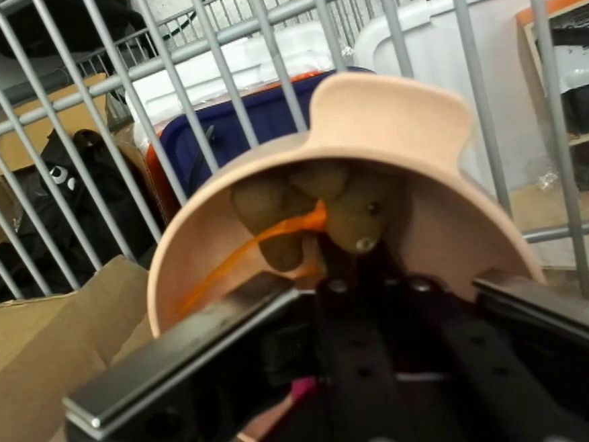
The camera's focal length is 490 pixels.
Quick one: depth of the point at (502, 289) in meters? Tell me briefly.
Around 0.124 m.

Quick one: depth of the point at (12, 307) in meters? Tell me briefly.
Around 0.241 m.

Quick one: depth of the point at (121, 111) in meters? Tell me briefly.
Around 0.672 m.

Quick one: depth of the point at (66, 344) in meters? Tell me briefly.
Around 0.175 m.

Quick one: depth of the point at (150, 164) in meters? Tell me briefly.
Around 0.611 m.

Quick one: depth of the point at (437, 131) in meters? Tell me briefly.
Around 0.125 m.

Distance between the point at (12, 307) and the point at (515, 105) please
In meters, please. Tell me briefly.
Roughly 0.521 m.

